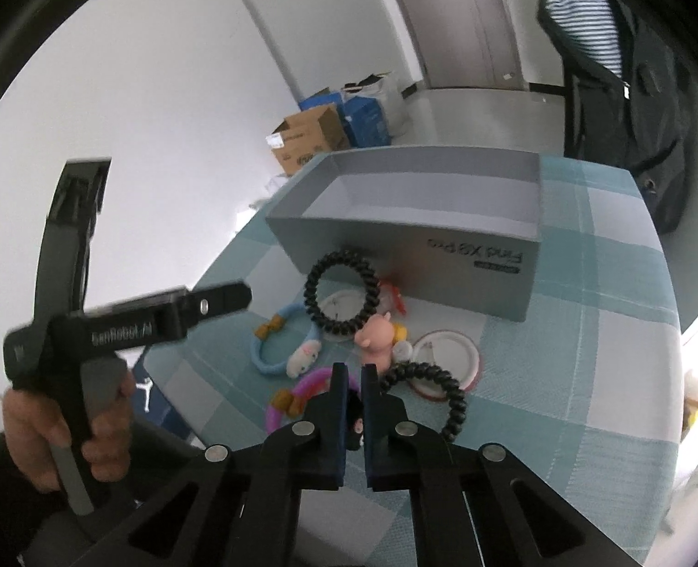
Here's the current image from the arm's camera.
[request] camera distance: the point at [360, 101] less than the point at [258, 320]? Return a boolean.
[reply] false
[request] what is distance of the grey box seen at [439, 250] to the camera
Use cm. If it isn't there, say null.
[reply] Somewhere near 13.8 centimeters.
